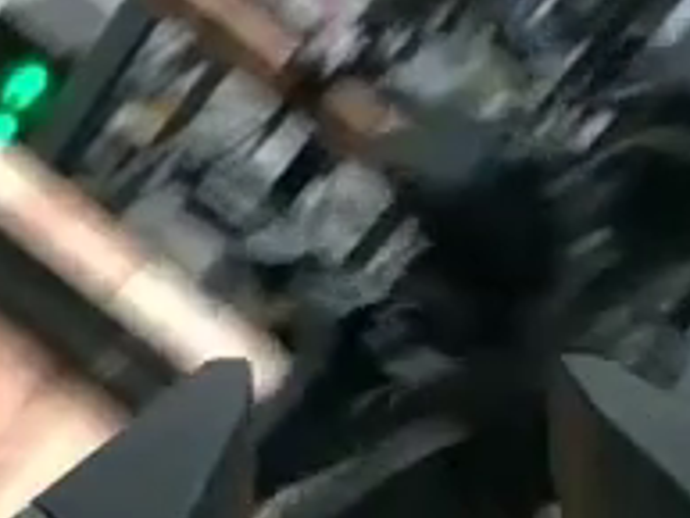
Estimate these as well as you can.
true distance the spot at column 205, row 455 to the spot at column 26, row 484 (metres)	0.53
the spot at column 409, row 1 to the spot at column 180, row 8 dist (metres)	0.36
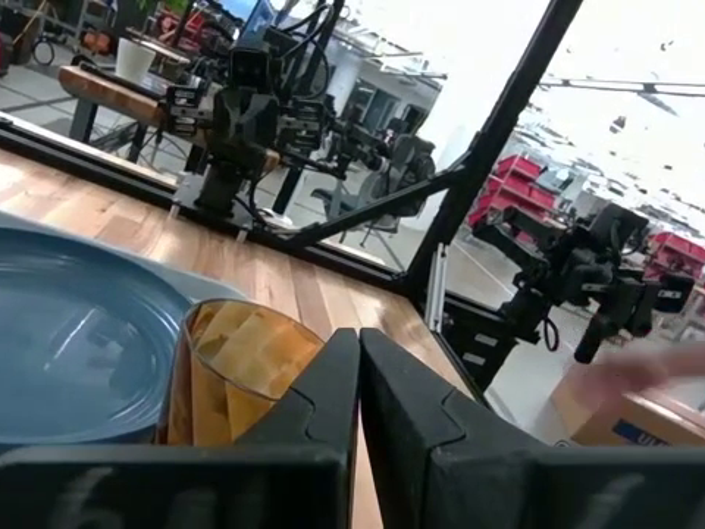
true distance the spot at column 473, row 373 to the spot at column 147, row 53 (metres)	1.70
the spot at column 466, row 191 to the spot at column 607, row 303 dist (metres)	0.30
